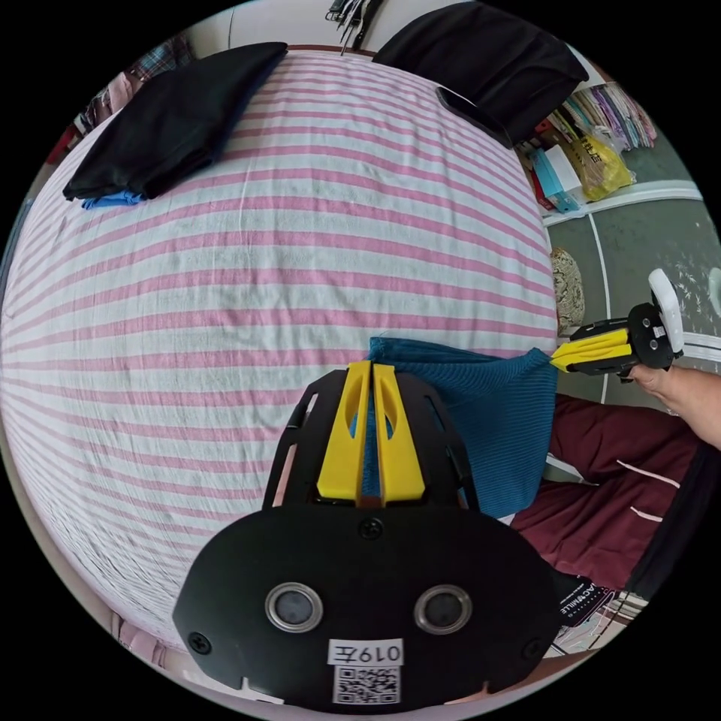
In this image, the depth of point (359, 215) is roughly 0.150 meters.
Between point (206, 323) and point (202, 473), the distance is 0.132 meters.
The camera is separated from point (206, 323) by 0.131 meters.
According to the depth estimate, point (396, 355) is 0.170 meters from the camera.
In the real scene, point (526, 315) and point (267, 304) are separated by 0.289 meters, point to point.
